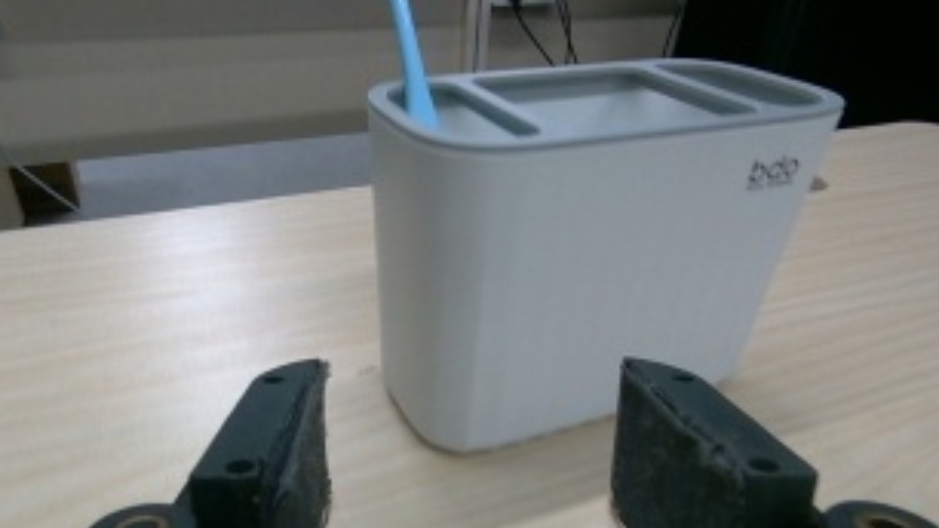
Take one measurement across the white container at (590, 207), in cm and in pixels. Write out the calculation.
Real size ≈ 14.0 cm
Opposite edges: (380, 265), (784, 243)
Size in the image = sqrt((784 - 380)^2 + (265 - 243)^2) = 405 px
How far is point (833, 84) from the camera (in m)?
1.257
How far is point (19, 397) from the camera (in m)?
0.256
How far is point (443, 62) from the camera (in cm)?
157.4
